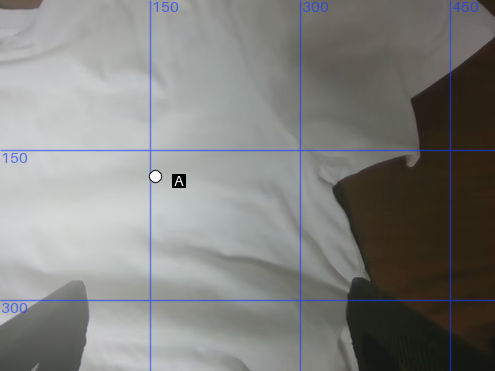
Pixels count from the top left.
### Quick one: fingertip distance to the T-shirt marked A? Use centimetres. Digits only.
18.4

